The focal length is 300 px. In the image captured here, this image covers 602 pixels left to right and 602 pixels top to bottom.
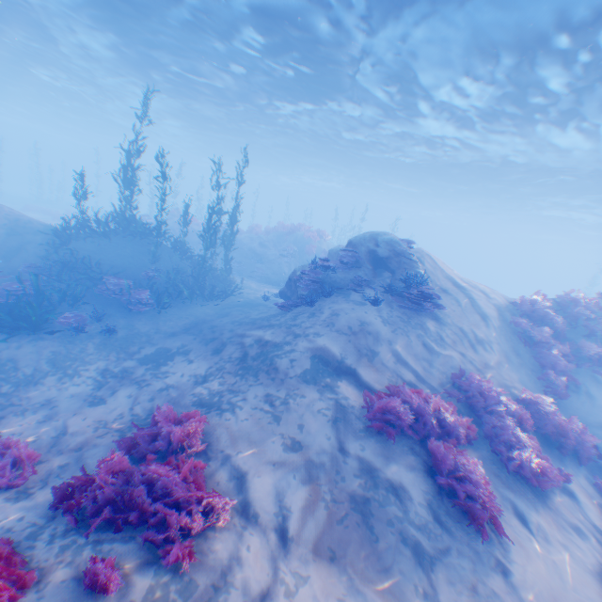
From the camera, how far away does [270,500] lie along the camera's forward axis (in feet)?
16.6

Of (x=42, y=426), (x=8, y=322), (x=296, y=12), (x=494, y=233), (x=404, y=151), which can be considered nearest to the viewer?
(x=42, y=426)

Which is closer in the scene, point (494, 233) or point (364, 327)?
point (364, 327)

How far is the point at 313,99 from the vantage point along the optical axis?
66.7 ft

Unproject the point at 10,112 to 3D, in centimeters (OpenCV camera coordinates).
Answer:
(-4932, -3205, 5116)

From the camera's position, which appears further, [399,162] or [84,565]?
[399,162]

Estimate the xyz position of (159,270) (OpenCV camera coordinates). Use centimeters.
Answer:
(-660, -143, 1403)

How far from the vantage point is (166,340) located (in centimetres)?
1067

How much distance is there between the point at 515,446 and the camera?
22.1ft

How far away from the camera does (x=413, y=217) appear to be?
77938 millimetres

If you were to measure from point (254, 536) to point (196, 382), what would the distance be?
463cm

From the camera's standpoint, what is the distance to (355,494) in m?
5.25

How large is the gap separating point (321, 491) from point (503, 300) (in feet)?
36.0

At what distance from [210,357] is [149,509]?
5.48 m

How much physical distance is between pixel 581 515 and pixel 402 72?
18.3 metres

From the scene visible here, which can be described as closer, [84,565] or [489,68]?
[84,565]

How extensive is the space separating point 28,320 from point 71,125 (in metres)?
58.9

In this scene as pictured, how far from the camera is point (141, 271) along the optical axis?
13.9 metres

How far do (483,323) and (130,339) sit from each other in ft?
41.1

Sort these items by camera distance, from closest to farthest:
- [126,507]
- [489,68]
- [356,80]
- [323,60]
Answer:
[126,507] < [489,68] < [323,60] < [356,80]

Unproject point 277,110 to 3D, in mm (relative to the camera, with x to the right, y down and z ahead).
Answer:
(-1823, -15069, 23812)

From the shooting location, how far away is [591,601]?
485 centimetres

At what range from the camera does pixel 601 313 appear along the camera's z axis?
39.7 ft
